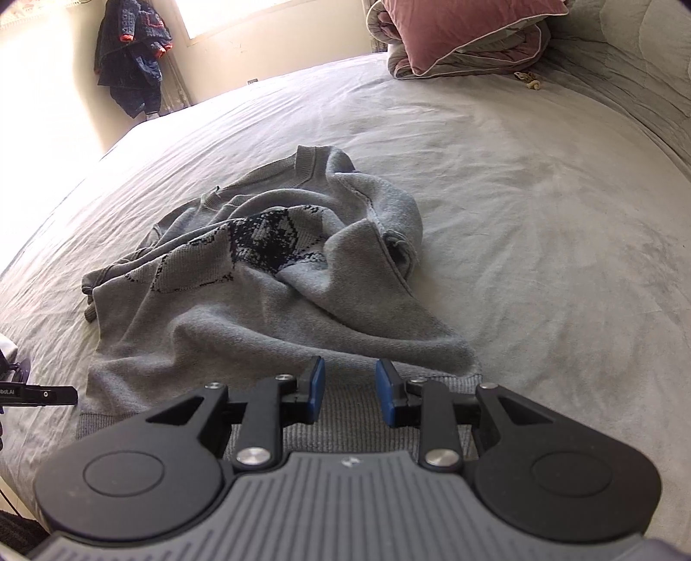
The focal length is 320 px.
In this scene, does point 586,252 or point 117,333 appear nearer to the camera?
point 586,252

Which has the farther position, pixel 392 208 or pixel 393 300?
pixel 392 208

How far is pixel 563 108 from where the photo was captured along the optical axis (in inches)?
17.27

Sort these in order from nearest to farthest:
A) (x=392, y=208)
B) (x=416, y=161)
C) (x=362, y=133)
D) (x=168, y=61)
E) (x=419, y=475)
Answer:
(x=419, y=475) < (x=392, y=208) < (x=416, y=161) < (x=362, y=133) < (x=168, y=61)

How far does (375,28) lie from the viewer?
0.70m

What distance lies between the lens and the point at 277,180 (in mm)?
433

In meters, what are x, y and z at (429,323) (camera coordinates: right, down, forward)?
(0.058, 0.027, 0.223)

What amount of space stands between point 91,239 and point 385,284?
0.66 meters

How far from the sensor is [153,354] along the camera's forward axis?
0.27m

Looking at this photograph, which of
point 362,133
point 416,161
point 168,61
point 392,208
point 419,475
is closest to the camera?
point 419,475

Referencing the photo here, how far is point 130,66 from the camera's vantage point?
1505 mm

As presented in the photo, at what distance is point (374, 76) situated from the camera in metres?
0.81

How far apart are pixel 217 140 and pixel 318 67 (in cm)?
77.8

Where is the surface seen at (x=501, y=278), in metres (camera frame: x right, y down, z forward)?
(0.128, -0.006, 0.246)

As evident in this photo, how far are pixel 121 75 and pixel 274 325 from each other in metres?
2.58

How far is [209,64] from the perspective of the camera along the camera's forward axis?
1.95m

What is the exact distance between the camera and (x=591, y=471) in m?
0.04

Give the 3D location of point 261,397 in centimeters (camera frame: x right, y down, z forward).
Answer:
(-2.5, 3.2, 8.6)

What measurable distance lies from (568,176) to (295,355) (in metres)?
0.38

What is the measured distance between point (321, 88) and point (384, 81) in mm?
200

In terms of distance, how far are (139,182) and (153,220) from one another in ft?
1.00

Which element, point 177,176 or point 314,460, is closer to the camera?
point 314,460

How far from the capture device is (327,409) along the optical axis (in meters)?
0.18
